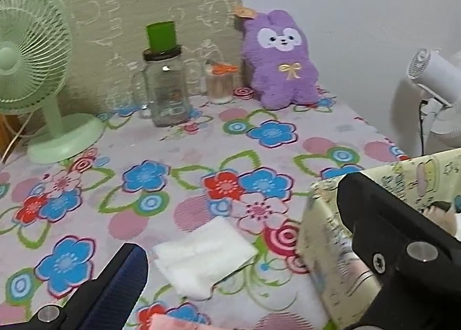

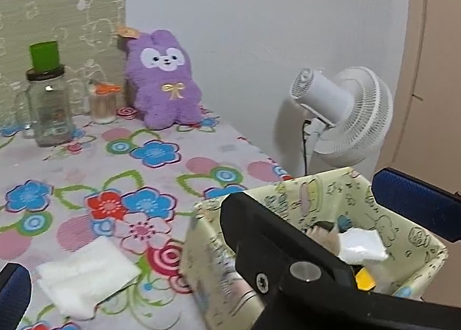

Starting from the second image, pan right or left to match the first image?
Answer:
Left.
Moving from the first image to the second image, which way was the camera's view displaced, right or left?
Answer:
Right.
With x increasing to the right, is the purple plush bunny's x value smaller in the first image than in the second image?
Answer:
No.
